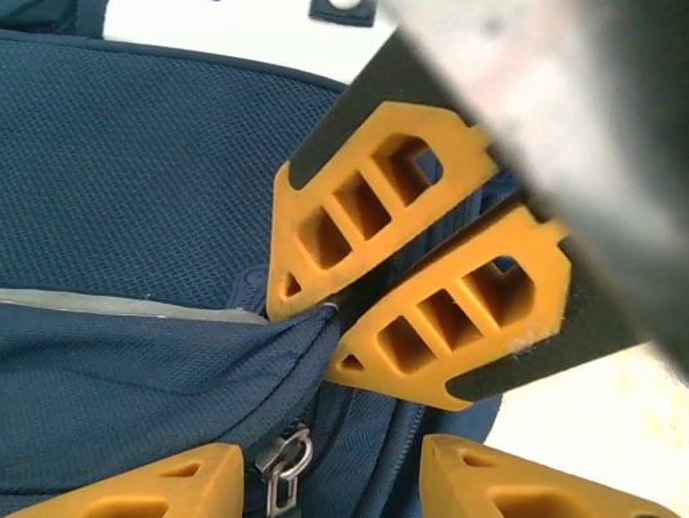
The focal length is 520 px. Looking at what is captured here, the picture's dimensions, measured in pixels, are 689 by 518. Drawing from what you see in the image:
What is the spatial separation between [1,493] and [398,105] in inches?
4.26

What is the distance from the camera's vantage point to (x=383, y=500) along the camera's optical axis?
0.127 meters

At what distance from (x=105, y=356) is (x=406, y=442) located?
76 millimetres

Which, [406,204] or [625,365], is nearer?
[406,204]

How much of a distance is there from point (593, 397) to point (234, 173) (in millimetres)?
189

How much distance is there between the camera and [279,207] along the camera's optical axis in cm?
10.2

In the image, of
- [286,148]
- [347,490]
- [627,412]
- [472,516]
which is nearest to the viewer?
[472,516]

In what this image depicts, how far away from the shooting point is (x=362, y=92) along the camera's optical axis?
8.2cm

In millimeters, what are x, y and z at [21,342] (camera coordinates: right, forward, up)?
(-75, 116, -20)

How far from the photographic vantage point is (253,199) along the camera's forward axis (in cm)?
16.5

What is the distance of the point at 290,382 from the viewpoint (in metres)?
0.106

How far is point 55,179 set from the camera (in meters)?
0.163

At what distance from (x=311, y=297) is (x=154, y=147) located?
9.4 centimetres

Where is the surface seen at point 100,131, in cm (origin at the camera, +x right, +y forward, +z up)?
(-8.1, 16.8, 4.2)

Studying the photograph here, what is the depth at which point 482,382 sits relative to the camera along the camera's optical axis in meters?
0.092

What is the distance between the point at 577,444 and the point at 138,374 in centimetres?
19.9

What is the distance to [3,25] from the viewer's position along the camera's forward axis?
18.3cm

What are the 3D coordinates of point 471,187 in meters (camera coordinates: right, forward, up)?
(0.019, 0.077, 0.010)

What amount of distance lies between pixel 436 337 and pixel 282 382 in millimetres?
34

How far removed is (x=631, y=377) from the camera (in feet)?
0.801

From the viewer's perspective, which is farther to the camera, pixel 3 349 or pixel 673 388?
pixel 673 388

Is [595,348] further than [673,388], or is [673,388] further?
[673,388]

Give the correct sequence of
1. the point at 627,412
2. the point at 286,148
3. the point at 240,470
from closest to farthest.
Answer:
the point at 240,470
the point at 286,148
the point at 627,412
